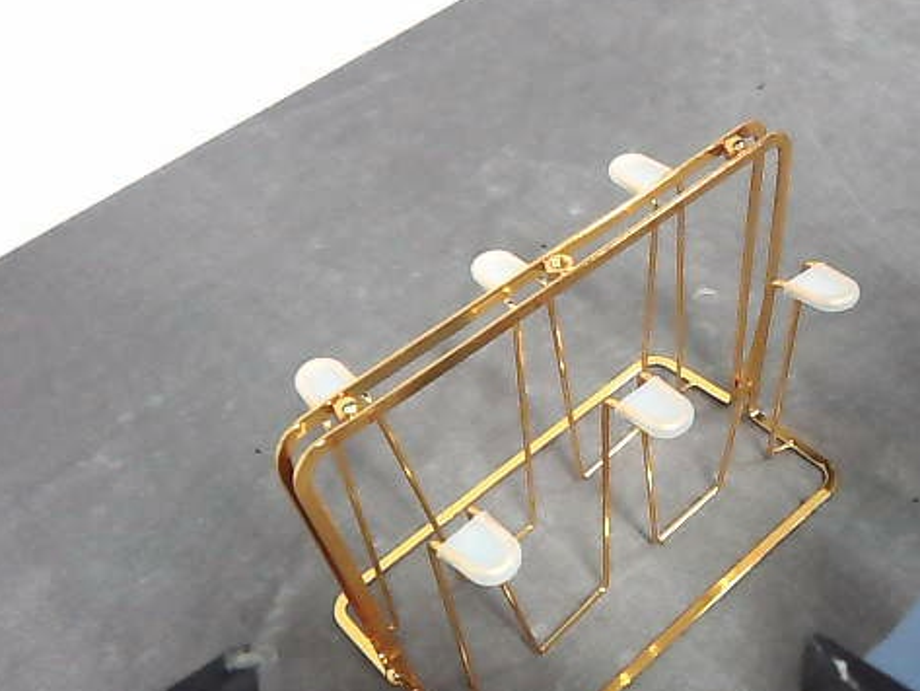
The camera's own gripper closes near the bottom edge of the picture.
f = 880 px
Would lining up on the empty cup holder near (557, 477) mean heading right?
yes

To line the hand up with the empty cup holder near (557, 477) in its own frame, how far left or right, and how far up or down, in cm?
right by 1.2 centimetres / down by 10.1 centimetres

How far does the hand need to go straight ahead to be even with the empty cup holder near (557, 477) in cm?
32.4 centimetres

